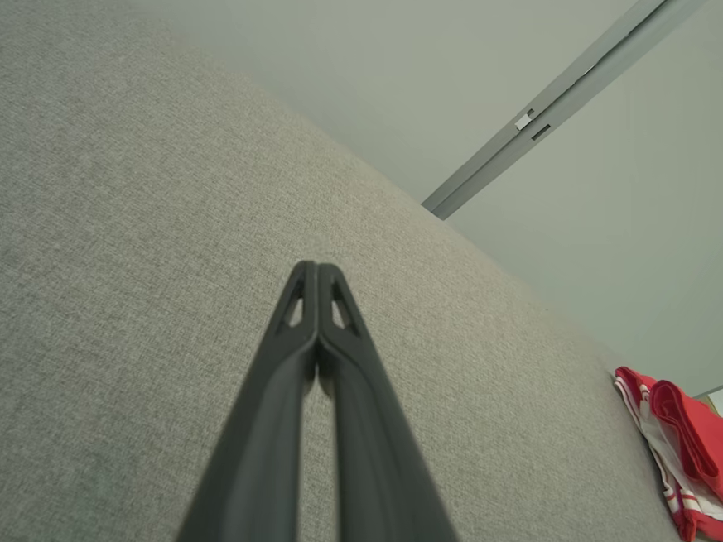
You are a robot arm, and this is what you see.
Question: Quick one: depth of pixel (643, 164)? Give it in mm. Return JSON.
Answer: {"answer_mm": 746}

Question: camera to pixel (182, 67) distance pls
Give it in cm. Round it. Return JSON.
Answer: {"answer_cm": 31}

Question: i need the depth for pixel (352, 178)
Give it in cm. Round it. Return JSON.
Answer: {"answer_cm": 38}

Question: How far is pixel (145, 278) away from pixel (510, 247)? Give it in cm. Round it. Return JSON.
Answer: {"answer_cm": 80}

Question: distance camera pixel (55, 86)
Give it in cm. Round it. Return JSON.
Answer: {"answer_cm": 20}

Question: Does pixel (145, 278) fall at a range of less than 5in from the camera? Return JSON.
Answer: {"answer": false}

